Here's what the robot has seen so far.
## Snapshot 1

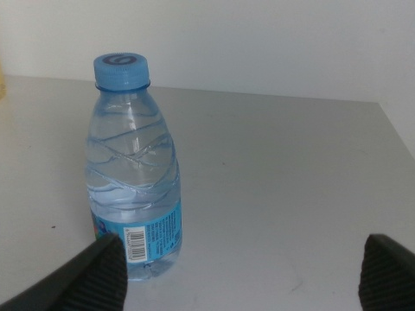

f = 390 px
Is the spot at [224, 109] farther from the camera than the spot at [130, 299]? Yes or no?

Yes

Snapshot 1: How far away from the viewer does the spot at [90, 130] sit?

24.9 centimetres

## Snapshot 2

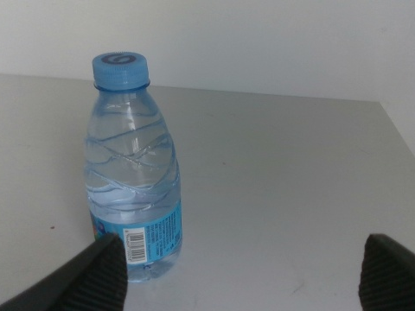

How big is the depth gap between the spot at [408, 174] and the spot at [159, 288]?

15.6 centimetres

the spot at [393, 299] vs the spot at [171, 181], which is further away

The spot at [171, 181]

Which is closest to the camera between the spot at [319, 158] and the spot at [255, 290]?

The spot at [255, 290]

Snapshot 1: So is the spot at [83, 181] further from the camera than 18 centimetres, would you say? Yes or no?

Yes

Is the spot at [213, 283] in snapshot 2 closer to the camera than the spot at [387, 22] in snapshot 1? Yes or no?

Yes

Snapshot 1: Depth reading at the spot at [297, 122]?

56.9 centimetres

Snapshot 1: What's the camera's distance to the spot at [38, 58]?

64.2 centimetres

